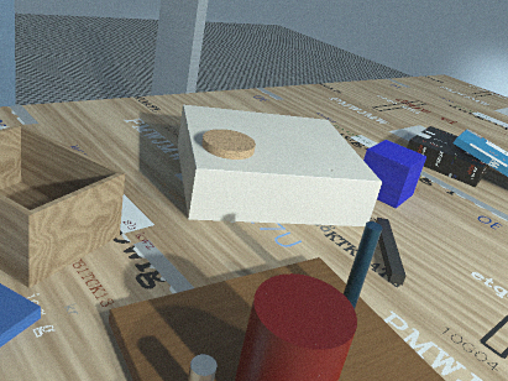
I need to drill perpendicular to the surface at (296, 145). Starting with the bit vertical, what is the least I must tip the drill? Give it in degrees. 0 deg
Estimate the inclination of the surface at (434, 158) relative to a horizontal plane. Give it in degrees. 90 deg
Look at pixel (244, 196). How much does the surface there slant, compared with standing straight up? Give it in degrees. 0 deg
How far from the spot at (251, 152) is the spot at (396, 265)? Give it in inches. 5 inches
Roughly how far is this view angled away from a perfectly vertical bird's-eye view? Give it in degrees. 62 deg
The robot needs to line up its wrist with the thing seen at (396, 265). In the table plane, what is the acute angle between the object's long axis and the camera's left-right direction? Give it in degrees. 85 deg
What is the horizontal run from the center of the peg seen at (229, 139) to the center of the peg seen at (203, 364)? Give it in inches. 8 inches
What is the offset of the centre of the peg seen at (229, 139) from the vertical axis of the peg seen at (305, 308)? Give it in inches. 7 inches
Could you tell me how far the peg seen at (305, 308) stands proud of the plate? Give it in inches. 2 inches
